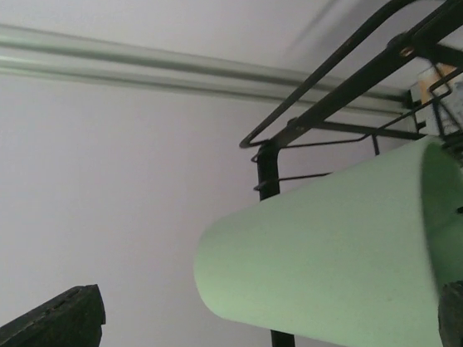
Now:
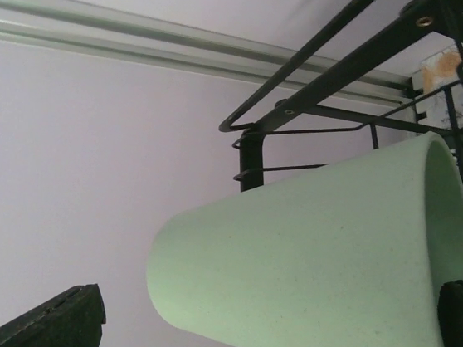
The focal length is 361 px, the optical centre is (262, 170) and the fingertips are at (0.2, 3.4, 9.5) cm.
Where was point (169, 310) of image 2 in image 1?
[215, 303]
